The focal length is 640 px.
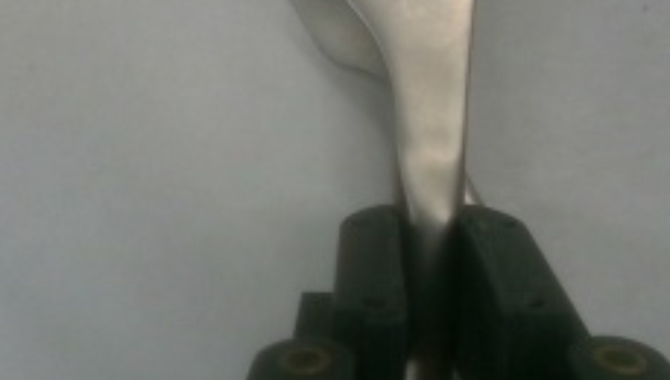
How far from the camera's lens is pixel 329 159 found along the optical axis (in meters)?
0.121

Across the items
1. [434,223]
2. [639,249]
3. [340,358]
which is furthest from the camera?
[639,249]

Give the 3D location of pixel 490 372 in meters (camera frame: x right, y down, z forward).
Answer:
(0.018, 0.021, 0.071)

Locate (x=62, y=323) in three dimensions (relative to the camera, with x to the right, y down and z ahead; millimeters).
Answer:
(-53, 26, 125)

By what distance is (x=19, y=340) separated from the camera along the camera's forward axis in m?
0.126

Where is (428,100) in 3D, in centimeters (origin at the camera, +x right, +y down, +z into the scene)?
(1.3, -1.2, 8.5)

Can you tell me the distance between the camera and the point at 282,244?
12.2cm

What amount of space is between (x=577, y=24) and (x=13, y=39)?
0.354 feet

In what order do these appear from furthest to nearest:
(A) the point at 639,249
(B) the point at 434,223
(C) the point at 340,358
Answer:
(A) the point at 639,249 → (B) the point at 434,223 → (C) the point at 340,358

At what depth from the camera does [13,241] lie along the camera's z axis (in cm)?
12.6

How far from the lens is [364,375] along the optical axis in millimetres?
68

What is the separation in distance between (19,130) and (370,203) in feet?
0.228

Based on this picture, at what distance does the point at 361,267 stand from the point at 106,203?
0.220 feet

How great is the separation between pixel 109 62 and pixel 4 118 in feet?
0.077

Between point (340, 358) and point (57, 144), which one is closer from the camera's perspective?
point (340, 358)

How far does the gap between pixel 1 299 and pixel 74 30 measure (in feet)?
0.178

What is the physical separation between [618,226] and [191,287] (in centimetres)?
8.2

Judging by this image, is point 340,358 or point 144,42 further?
point 144,42

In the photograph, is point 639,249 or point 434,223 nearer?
point 434,223

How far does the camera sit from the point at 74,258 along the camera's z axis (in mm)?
125

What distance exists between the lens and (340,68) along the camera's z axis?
121 mm

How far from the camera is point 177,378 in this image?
123 mm

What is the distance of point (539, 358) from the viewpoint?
0.218 feet
